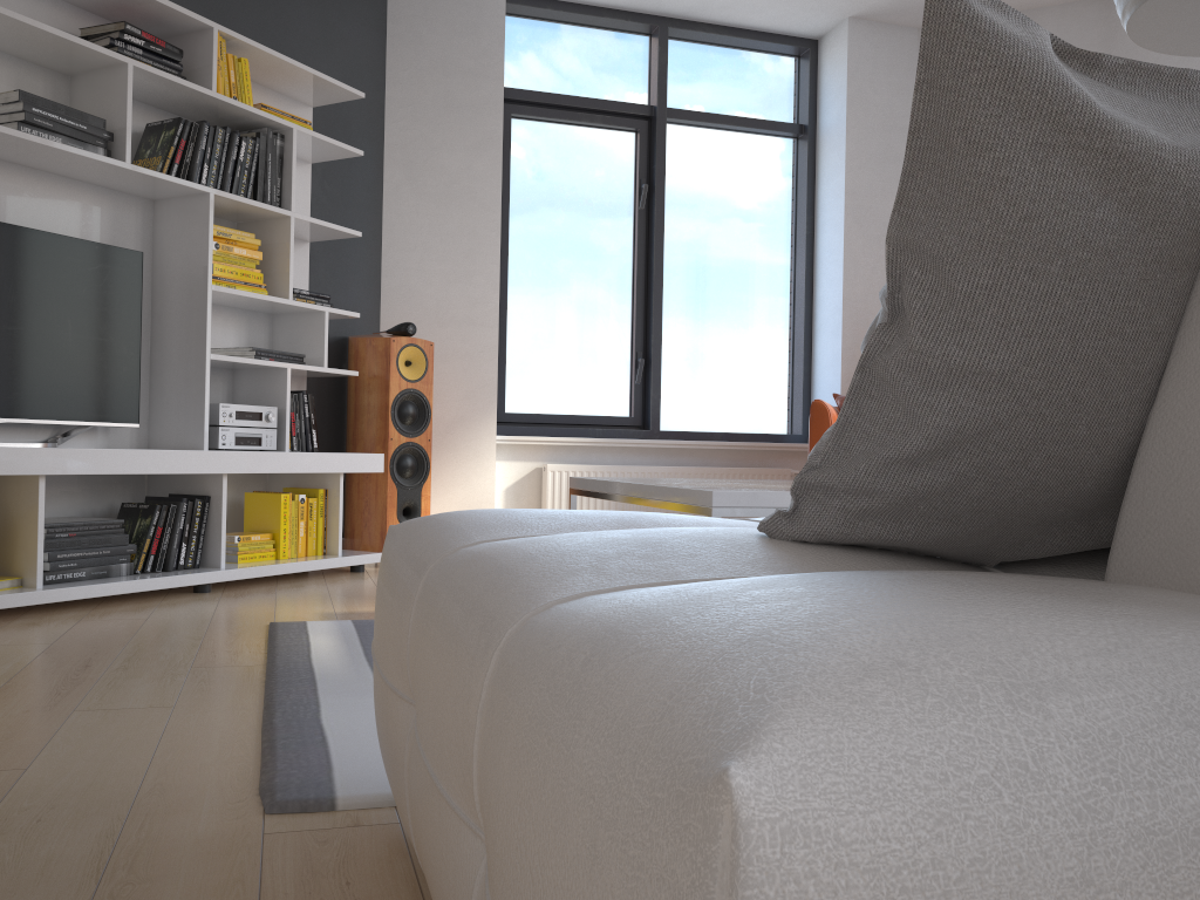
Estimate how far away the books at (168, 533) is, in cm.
366.5
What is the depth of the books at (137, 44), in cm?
364.7
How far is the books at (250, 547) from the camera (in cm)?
397.5
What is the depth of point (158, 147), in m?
3.661
